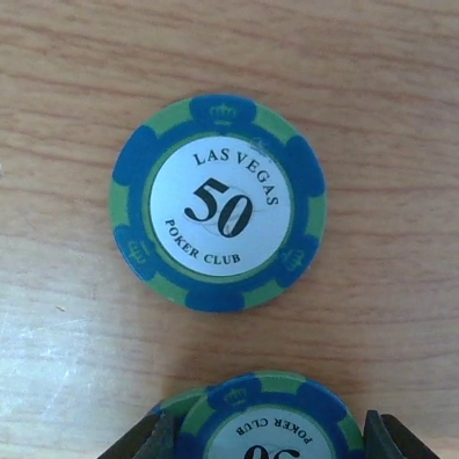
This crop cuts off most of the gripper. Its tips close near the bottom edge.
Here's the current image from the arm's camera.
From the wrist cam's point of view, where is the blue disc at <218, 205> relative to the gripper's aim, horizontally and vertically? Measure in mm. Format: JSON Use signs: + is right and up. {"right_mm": -9, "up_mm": 48}
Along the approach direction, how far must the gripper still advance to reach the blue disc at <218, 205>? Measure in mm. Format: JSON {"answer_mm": 9}
